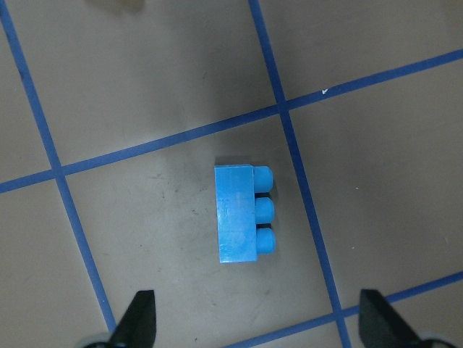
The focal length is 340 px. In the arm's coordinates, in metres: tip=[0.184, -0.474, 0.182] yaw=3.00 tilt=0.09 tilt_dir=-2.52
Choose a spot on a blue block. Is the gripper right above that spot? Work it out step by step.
Blue block: pixel (241, 212)
Going straight down, the gripper lands at: (236, 225)
Gap right in the image ≈ 0.005 m
Gap up in the image ≈ 0.014 m
Image right, in the arm's axes = (cos(yaw), sin(yaw)) = (cos(3.00), sin(3.00)) = (-0.990, 0.141)
Image up, in the arm's axes = (-sin(yaw), cos(yaw)) = (-0.141, -0.990)
Move = gap right × image right + gap up × image up = 0.005 × (-0.990, 0.141) + 0.014 × (-0.141, -0.990) = (-0.007, -0.013) m
Target = tip + move = (0.184, -0.474) + (-0.007, -0.013) = (0.177, -0.487) m
Distance to move = √((-0.007)² + (-0.013)²) = 0.015 m
Lined up (within 0.02 m)? 0.015 < 0.02, so yes
